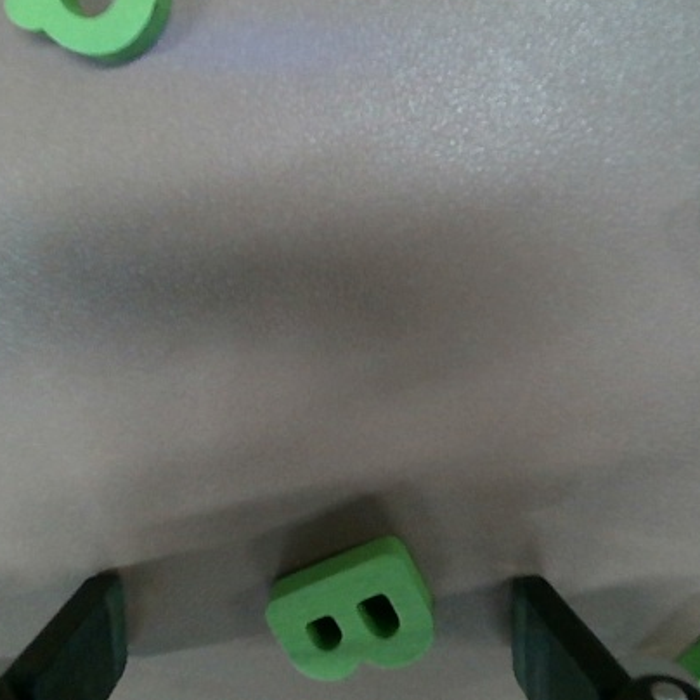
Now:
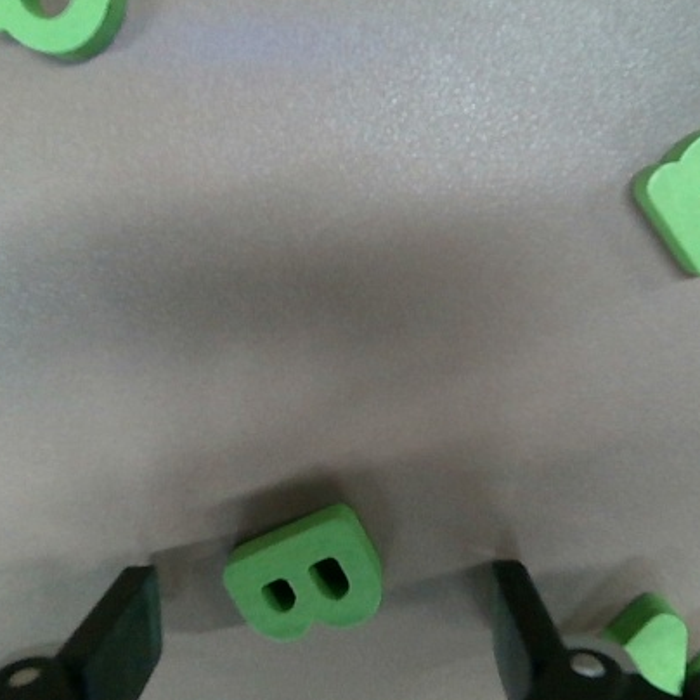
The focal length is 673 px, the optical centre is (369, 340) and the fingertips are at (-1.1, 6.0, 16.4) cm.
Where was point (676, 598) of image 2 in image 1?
out of view
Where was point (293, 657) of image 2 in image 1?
[336, 695]
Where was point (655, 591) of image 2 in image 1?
out of view
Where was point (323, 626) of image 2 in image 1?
[370, 665]
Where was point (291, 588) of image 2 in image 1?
[338, 625]
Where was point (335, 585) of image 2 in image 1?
[384, 623]
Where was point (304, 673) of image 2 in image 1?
out of view
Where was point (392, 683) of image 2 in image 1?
out of view
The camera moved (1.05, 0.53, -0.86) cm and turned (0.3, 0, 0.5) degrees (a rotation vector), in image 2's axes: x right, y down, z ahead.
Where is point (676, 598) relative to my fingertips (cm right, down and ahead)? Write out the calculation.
Same point in image 1: out of view, so can't triangulate
Estimated depth ≈ 14.5 cm
Right of the camera = (x − centre x) × depth ÷ focal length = (676 − 369) × 14.5 ÷ 673 = 6.6 cm
Down from the camera = (y − centre y) × depth ÷ focal length = (598 − 340) × 14.5 ÷ 673 = 5.6 cm
Offset = (right, down, depth) − fingertips = (6.6, 5.6, 14.5) − (-1.1, 6.0, 16.4) = (7.7, -0.4, -1.9) cm
Between the fingers? no
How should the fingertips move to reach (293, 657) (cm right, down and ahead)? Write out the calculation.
Same point in image 1: (336, 695)
Lens distortion: small
Corrected for the turn = (336, 695) rotated by (-0.3, 0, -0.5) degrees = (339, 700)
Shift in x = 339 − 293 = 46 px
Pixels from centre = 339 − 369 = -30 px
Depth = (focal length × move right − pixels from centre × move ahead) ÷ shift = (673 × 1.05 − (-30) × (-0.86)) ÷ 46 = (706.65 − 25.8) ÷ 46 = 680.85 ÷ 46 = 14.8 cm
Right of the camera = (x − centre x) × depth ÷ focal length = (293 − 369) × 14.8 ÷ 673 = -1.7 cm
Down from the camera = (y − centre y) × depth ÷ focal length = (657 − 340) × 14.8 ÷ 673 = 7.0 cm
Offset = (right, down, depth) − fingertips = (-1.7, 7.0, 14.8) − (-1.1, 6.0, 16.4) = (-0.6, 1.0, -1.6) cm
Between the fingers? yes
